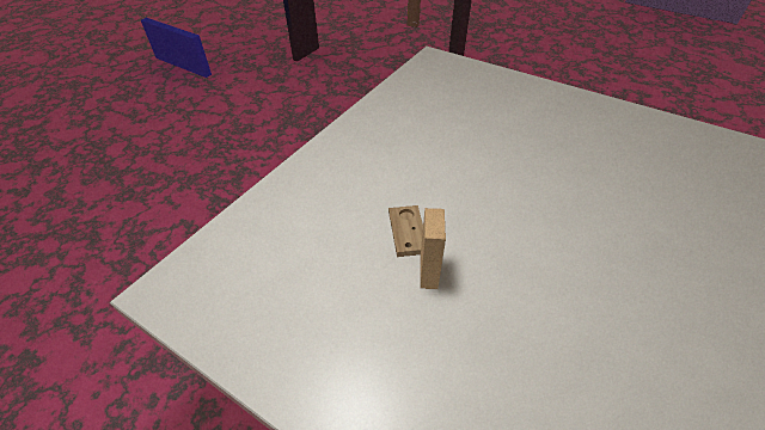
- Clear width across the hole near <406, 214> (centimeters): 2.5 cm
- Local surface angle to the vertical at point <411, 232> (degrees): 89 degrees
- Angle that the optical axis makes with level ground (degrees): 47 degrees
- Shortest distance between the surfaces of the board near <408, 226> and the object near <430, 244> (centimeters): 0.8 cm
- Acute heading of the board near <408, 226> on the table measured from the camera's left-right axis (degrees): 83 degrees
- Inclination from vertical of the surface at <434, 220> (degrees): 90 degrees
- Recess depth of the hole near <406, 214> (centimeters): 0.8 cm
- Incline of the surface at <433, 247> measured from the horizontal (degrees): 90 degrees
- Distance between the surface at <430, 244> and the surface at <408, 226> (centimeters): 14.4 cm
